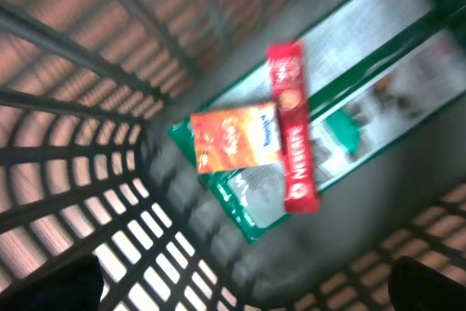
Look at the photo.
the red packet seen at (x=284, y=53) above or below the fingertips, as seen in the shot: above
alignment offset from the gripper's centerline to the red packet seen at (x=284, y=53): 3.9 cm right / 4.2 cm up
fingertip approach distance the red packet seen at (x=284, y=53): 22.8 cm
